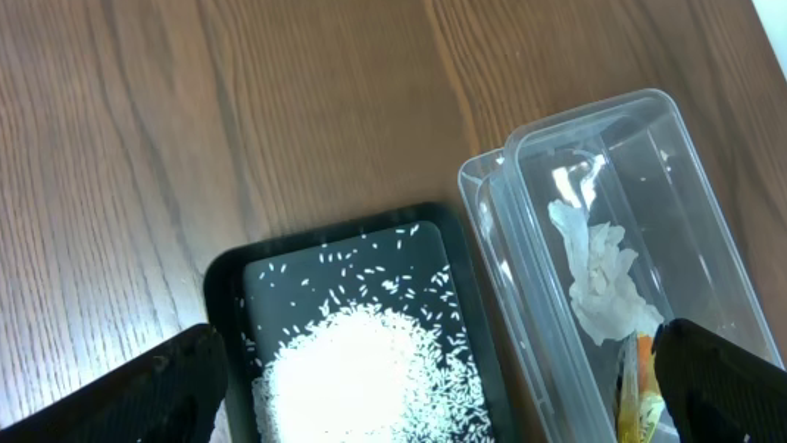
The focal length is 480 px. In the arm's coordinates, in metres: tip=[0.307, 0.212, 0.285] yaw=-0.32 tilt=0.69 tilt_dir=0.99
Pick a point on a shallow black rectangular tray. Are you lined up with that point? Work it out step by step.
Shallow black rectangular tray: pixel (225, 278)
Going straight down, the gripper lands at: (359, 295)
Error right in the picture ≈ -0.101 m
Error up in the picture ≈ 0.012 m
Picture right, in the arm's axes = (cos(yaw), sin(yaw)) = (cos(-0.32), sin(-0.32)) = (0.949, -0.315)
Picture up, in the arm's axes = (-sin(yaw), cos(yaw)) = (0.315, 0.949)
Move = error right × picture right + error up × picture up = -0.101 × (0.949, -0.315) + 0.012 × (0.315, 0.949) = (-0.092, 0.043) m
Target = tip + move = (0.307, 0.212) + (-0.092, 0.043) = (0.215, 0.255) m
Length of the move = √((-0.092)² + 0.043²) = 0.102 m
Lined up (within 0.02 m)? 0.102 ≥ 0.02, so no
